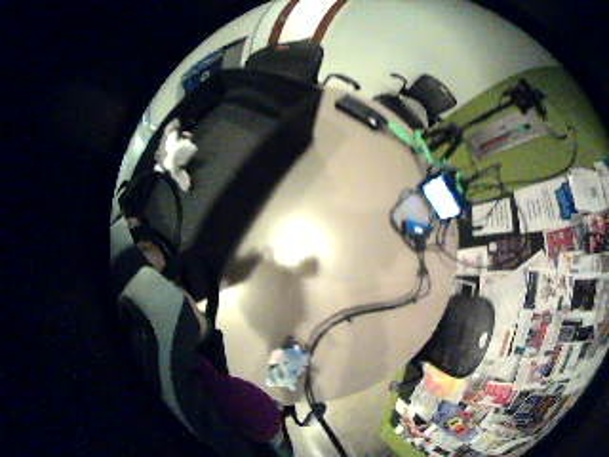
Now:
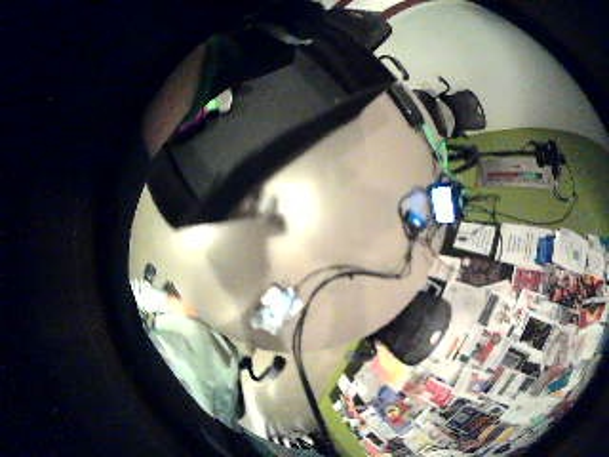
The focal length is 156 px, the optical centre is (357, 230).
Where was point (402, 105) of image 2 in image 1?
[358, 114]
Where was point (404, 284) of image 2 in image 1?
[429, 300]
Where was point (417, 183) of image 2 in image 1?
[405, 187]
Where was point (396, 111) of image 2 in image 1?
[354, 122]
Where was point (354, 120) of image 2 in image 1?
[310, 149]
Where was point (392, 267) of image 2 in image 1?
[406, 291]
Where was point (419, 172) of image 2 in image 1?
[403, 174]
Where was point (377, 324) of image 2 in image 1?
[415, 348]
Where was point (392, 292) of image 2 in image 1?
[418, 313]
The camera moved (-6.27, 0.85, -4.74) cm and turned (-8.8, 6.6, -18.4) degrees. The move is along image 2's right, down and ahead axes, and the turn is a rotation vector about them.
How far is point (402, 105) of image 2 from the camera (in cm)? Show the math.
Same point in image 1: (358, 114)
Lens distortion: too large to triangulate
Depth by eye ≈ 36.5 cm
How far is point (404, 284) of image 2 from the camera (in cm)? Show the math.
Same point in image 1: (429, 300)
Lens distortion: too large to triangulate
Depth by eye ≈ 50.4 cm
